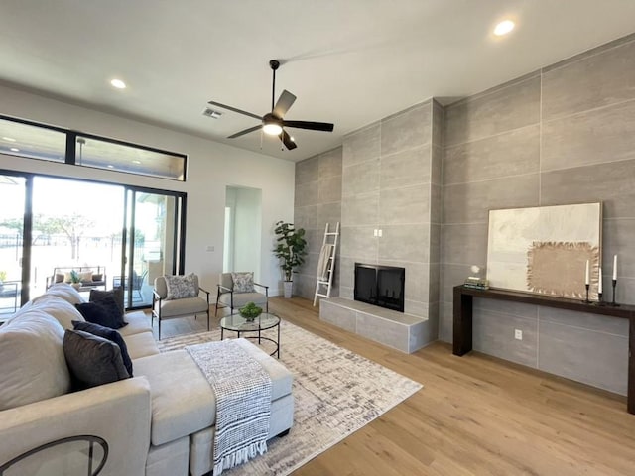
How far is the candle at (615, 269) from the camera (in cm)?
255.2
